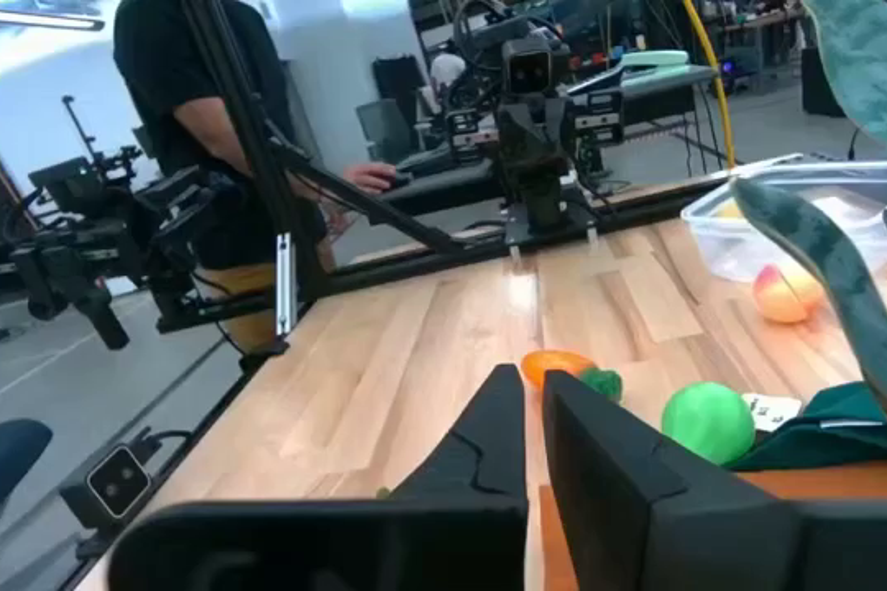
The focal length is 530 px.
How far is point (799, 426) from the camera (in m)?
0.278
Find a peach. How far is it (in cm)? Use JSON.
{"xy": [787, 288], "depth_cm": 40.4}
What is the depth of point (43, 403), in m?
3.158
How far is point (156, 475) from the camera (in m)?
0.453
